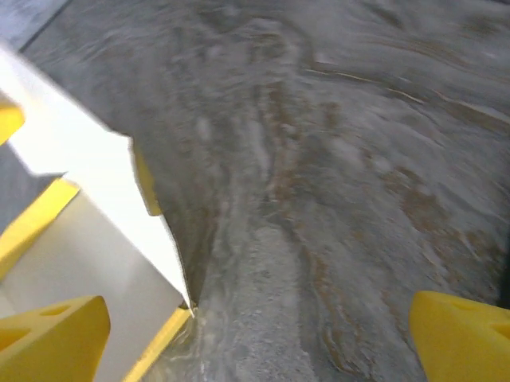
In the left-right direction, the narrow yellow strip at (21,232) is displaced from the claw by 9.7 in left.
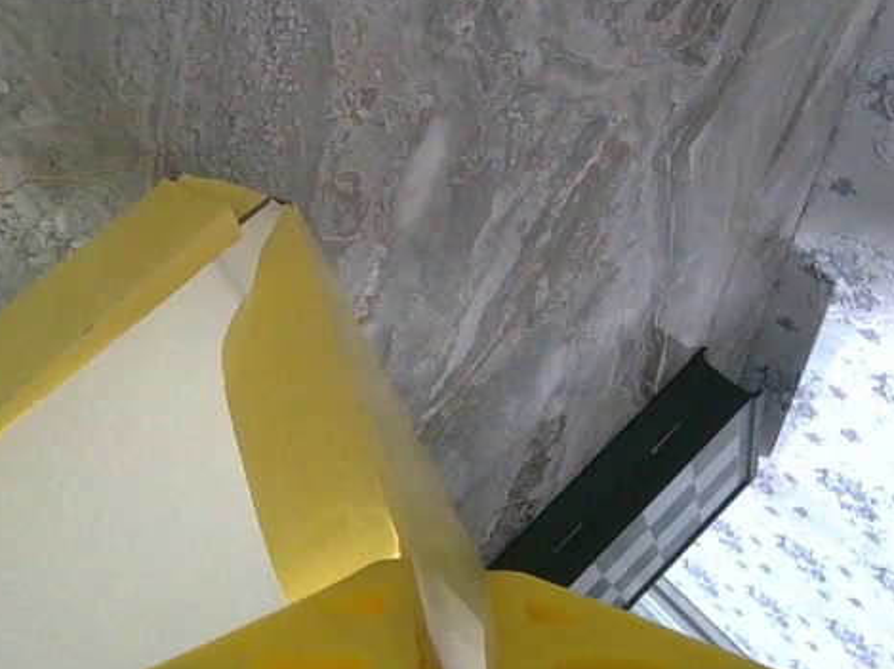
In the left-right direction, the chequered board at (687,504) is displaced from the claw by 6.5 in right.
